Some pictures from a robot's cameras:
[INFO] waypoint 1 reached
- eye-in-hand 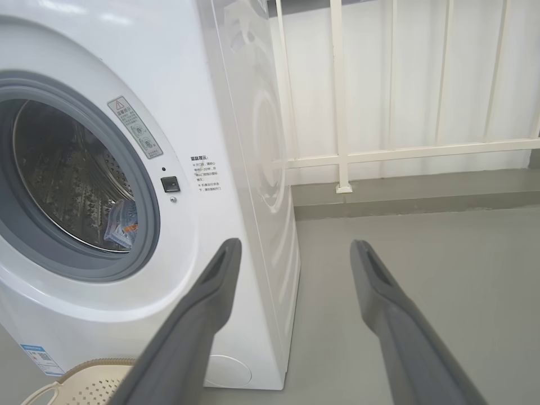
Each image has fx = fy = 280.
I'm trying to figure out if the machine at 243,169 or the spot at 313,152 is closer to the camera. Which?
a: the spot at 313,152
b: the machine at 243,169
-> b
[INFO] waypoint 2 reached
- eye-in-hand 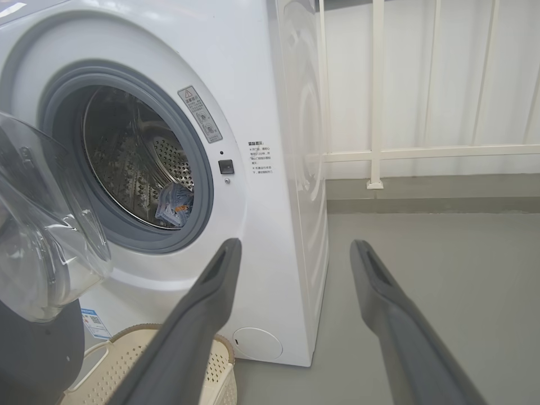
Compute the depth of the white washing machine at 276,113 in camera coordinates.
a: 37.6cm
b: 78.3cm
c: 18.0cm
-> a
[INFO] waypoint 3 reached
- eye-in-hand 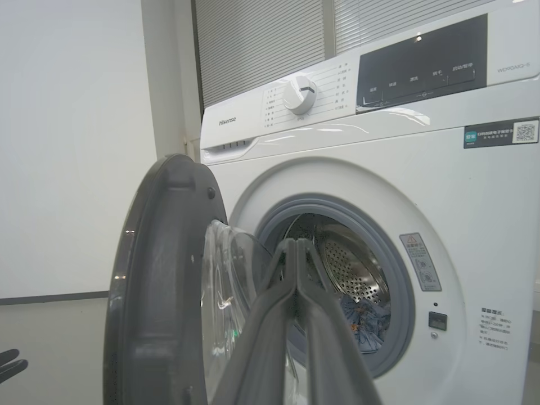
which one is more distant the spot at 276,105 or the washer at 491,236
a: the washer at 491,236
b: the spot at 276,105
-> b
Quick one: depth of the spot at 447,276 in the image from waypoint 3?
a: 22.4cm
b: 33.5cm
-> b
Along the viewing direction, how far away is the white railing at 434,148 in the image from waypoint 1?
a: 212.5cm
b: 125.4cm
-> b
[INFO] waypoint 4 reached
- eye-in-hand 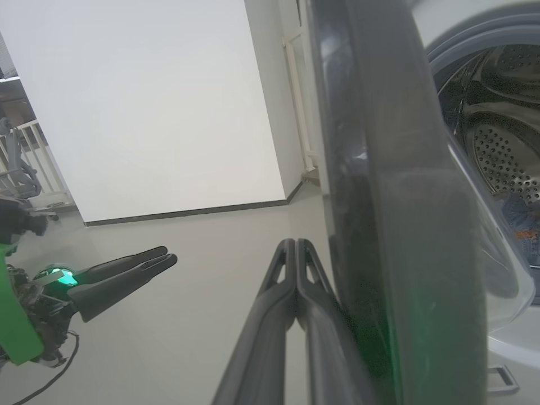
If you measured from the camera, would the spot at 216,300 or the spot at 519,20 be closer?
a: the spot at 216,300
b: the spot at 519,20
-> b
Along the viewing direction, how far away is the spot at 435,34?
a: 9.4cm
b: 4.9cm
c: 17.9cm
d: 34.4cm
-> d
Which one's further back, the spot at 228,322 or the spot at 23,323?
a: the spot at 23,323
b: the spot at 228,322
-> b
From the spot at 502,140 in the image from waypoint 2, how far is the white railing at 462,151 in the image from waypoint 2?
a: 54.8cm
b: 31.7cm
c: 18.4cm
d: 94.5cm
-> c
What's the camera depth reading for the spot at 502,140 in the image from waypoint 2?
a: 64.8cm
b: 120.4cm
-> b
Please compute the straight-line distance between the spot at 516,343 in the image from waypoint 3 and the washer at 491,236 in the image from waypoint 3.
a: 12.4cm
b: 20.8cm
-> a
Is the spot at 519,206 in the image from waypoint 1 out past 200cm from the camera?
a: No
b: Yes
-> a
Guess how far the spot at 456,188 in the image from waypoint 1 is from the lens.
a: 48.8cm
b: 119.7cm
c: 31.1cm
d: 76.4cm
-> b
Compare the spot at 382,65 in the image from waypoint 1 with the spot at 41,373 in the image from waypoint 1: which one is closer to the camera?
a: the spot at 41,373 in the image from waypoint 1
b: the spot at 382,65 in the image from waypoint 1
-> a
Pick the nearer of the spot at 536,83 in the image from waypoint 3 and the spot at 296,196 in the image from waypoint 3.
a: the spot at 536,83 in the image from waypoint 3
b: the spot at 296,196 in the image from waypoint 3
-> a
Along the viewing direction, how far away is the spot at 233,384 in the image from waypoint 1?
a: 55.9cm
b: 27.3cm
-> a
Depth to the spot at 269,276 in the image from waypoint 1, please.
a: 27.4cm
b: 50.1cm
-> b
